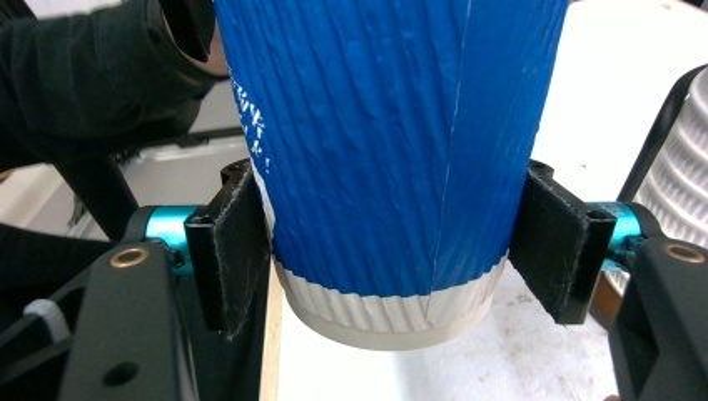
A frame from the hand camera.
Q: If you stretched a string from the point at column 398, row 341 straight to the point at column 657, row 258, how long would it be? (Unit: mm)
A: 56 mm or so.
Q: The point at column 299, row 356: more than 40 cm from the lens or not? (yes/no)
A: no
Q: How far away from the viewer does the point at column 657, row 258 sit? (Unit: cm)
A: About 6.8 cm.
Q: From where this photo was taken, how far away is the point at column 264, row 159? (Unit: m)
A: 0.080 m, roughly.
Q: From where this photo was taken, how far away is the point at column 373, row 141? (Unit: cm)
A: Roughly 6.6 cm from the viewpoint.
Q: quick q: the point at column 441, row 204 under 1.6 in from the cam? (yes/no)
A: no
